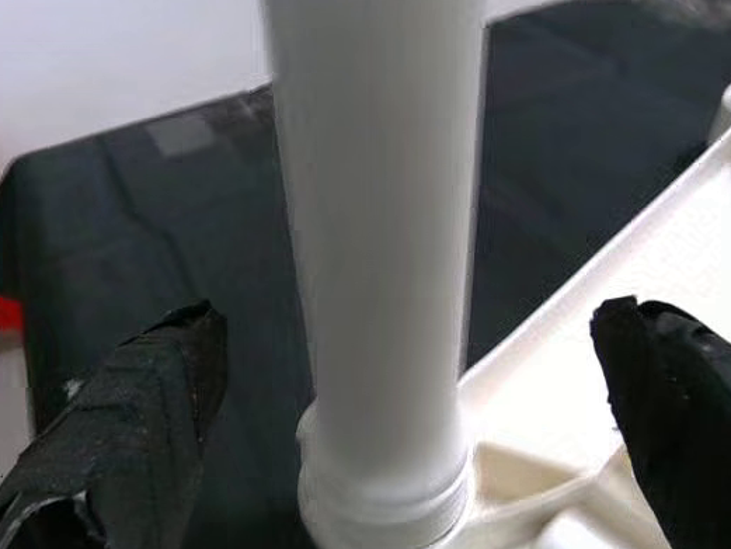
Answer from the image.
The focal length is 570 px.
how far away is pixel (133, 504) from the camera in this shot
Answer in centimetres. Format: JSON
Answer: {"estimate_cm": 6.6}
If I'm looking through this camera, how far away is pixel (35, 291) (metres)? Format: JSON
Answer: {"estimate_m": 0.304}
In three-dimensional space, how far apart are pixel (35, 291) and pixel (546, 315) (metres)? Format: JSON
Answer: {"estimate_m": 0.261}
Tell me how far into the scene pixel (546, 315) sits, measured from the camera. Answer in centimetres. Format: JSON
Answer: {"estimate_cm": 23.1}
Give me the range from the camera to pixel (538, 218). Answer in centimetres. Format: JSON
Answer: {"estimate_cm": 32.8}
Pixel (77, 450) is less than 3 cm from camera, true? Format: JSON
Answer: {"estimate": false}
